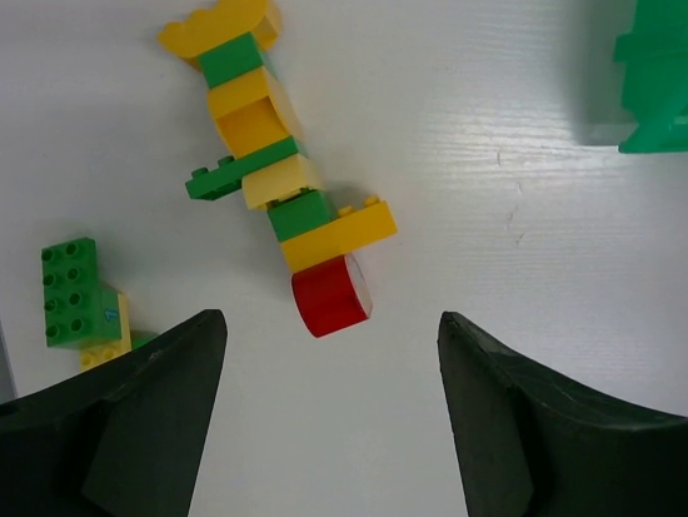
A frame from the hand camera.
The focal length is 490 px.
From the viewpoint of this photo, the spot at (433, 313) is 33.1cm away.
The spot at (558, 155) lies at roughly 30.0cm from the camera.
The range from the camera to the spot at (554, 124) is 29.4cm.
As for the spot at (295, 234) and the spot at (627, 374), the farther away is the spot at (627, 374).
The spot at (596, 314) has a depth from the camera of 32.9cm.
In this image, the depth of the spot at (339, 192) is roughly 30.9cm.
